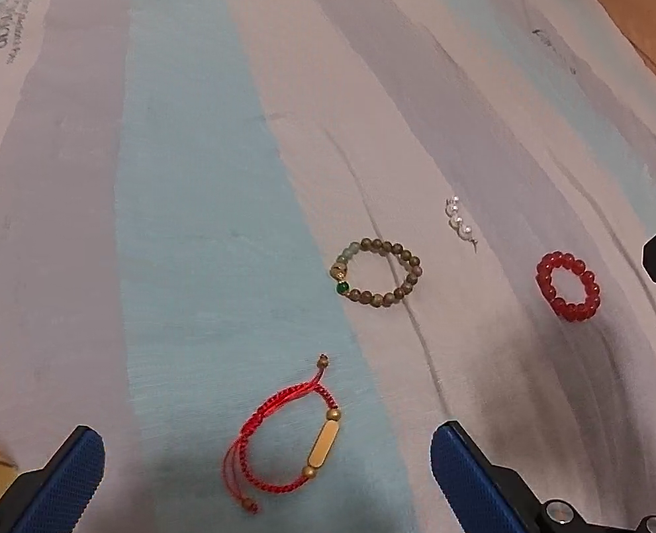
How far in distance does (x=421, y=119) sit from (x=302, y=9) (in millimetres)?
288

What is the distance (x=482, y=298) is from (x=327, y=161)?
0.579 feet

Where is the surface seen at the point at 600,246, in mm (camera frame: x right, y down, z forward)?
(286, -31, 357)

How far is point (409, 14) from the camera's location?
58.0 cm

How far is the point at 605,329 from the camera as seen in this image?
301 millimetres

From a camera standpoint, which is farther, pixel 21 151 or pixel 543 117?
pixel 543 117

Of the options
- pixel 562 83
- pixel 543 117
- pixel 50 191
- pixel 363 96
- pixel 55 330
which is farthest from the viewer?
pixel 562 83

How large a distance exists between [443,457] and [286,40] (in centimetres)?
51.8

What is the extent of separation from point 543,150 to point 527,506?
1.527 feet

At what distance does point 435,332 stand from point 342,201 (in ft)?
0.425

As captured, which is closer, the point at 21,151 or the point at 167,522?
the point at 167,522

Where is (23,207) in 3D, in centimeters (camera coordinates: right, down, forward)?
(-26.5, -6.2, 28.6)

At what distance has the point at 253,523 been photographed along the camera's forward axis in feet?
0.617

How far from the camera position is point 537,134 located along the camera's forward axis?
0.449 m

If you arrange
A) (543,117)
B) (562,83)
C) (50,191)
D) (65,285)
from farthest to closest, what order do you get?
1. (562,83)
2. (543,117)
3. (50,191)
4. (65,285)

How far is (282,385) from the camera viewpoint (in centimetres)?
23.7

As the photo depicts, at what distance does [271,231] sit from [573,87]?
633 millimetres

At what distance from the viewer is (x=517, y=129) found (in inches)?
17.52

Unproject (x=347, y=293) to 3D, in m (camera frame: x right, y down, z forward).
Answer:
(0.013, 0.018, 0.279)

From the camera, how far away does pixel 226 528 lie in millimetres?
184

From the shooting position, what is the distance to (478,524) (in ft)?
0.254

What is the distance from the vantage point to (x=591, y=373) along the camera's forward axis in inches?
10.80

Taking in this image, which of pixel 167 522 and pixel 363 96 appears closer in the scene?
pixel 167 522
